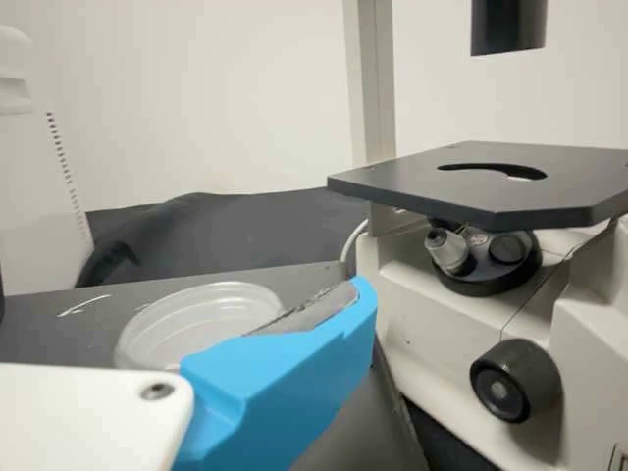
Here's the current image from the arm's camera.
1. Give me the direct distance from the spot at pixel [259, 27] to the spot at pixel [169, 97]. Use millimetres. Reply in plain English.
The actual distance between the spot at pixel [259, 27] and the spot at pixel [169, 97] is close to 295 millimetres.
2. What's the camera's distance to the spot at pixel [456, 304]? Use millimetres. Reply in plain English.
From the viewpoint of this photo, the spot at pixel [456, 304] is 312 millimetres away.
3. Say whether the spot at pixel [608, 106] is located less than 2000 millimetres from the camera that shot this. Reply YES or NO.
YES
